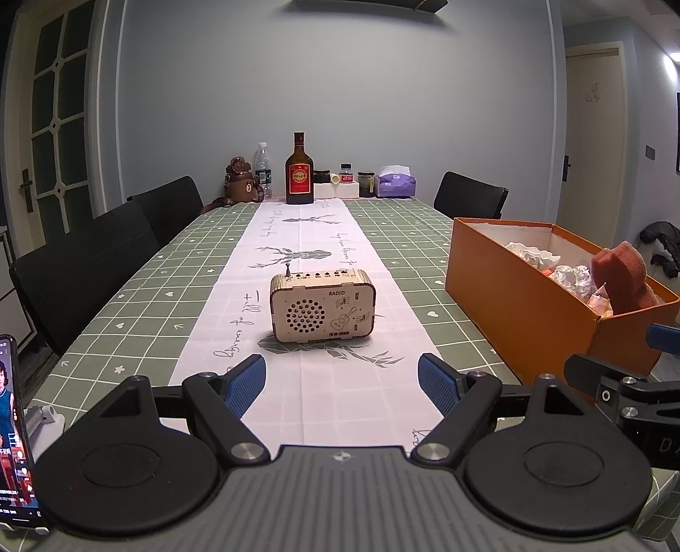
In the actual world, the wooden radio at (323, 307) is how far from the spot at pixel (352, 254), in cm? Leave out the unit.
30.2

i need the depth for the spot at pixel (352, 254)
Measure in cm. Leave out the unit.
63.3

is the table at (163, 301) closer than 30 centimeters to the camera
no

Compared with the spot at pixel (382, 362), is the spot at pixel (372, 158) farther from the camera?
yes

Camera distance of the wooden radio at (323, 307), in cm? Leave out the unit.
34.5

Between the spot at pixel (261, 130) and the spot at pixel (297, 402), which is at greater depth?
spot at pixel (261, 130)

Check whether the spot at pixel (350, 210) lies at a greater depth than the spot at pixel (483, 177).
no

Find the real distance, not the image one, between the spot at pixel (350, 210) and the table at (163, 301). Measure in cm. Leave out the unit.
68.0

